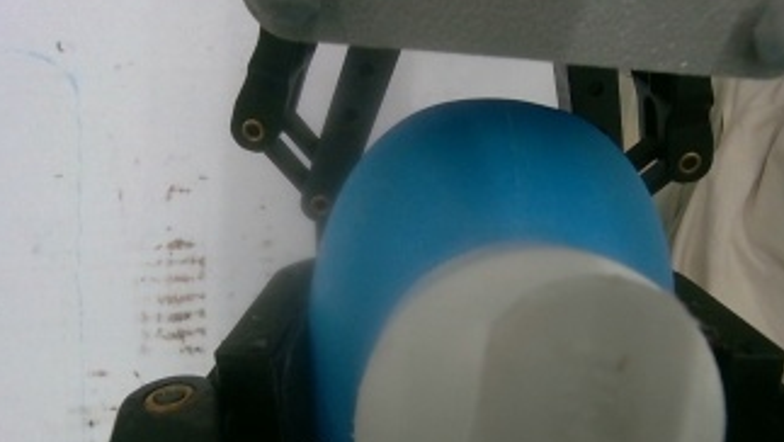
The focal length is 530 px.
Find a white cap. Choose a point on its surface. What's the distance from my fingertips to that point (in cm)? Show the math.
Where the fingertips would meet: pixel (466, 295), depth ≈ 11.4 cm
White cap: pixel (542, 416), depth ≈ 5.5 cm
Ahead = object depth − fingertip depth = 5.5 − 11.4 = -5.9 cm
Right of the fingertips ≈ 0.3 cm
Down from the fingertips ≈ 0.9 cm
Total distance = √(ahead² + right² + down²) = √((-5.9)² + 0.3² + 0.9²) = 6.0 cm
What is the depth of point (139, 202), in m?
0.33
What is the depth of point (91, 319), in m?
0.33
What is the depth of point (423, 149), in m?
0.08
